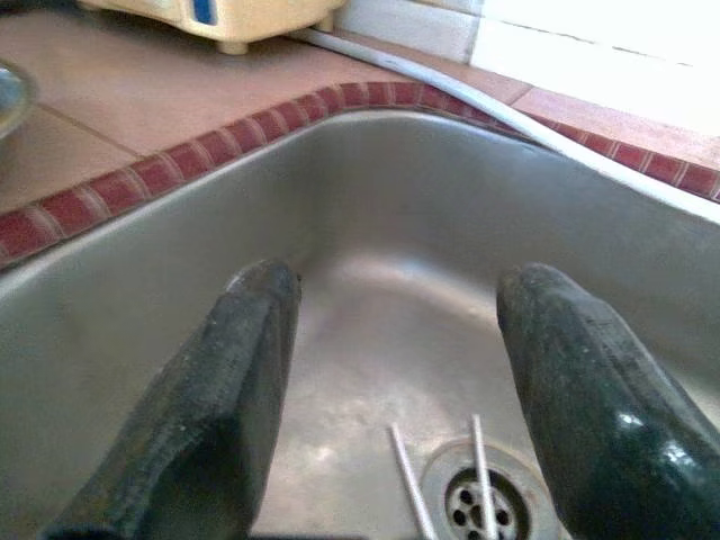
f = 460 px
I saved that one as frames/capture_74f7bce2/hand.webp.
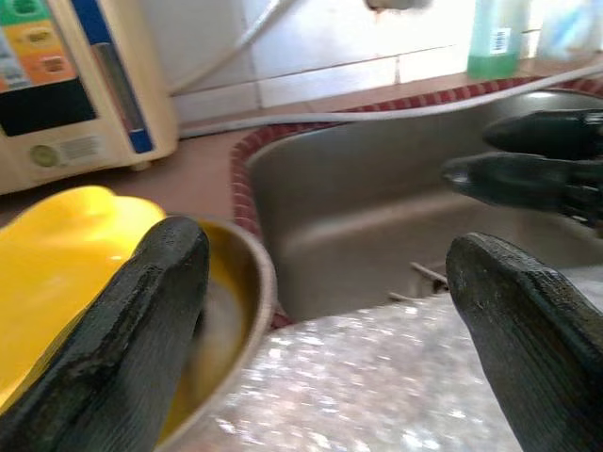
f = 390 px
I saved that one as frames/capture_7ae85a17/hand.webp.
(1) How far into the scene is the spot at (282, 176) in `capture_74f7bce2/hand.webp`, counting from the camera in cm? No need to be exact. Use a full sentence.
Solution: The estimated depth of the spot at (282, 176) in `capture_74f7bce2/hand.webp` from the camera is 27 centimetres.
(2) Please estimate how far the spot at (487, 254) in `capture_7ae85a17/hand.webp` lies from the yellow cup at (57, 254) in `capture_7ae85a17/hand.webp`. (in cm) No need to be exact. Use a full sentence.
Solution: The distance of the spot at (487, 254) in `capture_7ae85a17/hand.webp` from the yellow cup at (57, 254) in `capture_7ae85a17/hand.webp` is about 21 centimetres.
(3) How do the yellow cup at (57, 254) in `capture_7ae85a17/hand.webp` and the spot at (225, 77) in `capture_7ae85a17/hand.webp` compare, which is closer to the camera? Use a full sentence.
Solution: Measured from the camera, the closer of the yellow cup at (57, 254) in `capture_7ae85a17/hand.webp` and the spot at (225, 77) in `capture_7ae85a17/hand.webp` is the yellow cup at (57, 254) in `capture_7ae85a17/hand.webp`.
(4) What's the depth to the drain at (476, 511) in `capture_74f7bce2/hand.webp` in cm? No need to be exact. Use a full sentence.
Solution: The depth at the drain at (476, 511) in `capture_74f7bce2/hand.webp` is 26 centimetres.
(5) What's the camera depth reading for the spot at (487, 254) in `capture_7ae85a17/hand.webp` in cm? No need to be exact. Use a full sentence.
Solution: The spot at (487, 254) in `capture_7ae85a17/hand.webp` sits 8 centimetres from the camera.
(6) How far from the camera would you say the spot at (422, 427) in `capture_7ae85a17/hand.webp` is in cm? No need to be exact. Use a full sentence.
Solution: The spot at (422, 427) in `capture_7ae85a17/hand.webp` sits 11 centimetres from the camera.
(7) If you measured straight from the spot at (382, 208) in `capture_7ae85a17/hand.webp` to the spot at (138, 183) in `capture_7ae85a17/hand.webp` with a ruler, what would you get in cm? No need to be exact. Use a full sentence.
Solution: The spot at (138, 183) in `capture_7ae85a17/hand.webp` lies at a distance from the spot at (382, 208) in `capture_7ae85a17/hand.webp` of about 30 centimetres.
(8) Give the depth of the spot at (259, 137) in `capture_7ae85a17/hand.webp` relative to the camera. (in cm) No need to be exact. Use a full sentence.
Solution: In camera coordinates, the spot at (259, 137) in `capture_7ae85a17/hand.webp` has a depth of 42 centimetres.
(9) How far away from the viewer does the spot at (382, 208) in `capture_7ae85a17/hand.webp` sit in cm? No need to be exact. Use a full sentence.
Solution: Looking through the camera, the spot at (382, 208) in `capture_7ae85a17/hand.webp` is about 50 centimetres away.
